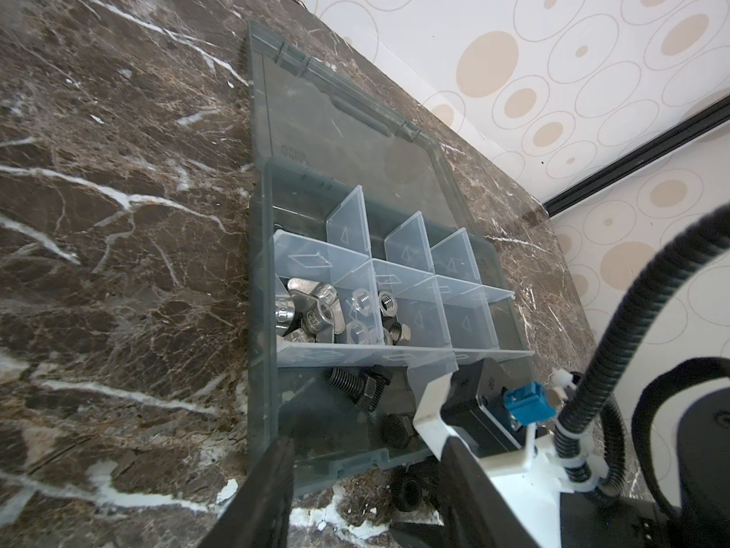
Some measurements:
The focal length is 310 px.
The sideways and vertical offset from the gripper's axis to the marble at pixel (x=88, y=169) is 16.8cm left and 5.8cm up.
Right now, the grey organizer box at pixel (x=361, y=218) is 18.0cm from the gripper tips.
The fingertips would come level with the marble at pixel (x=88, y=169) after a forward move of 14.1cm.
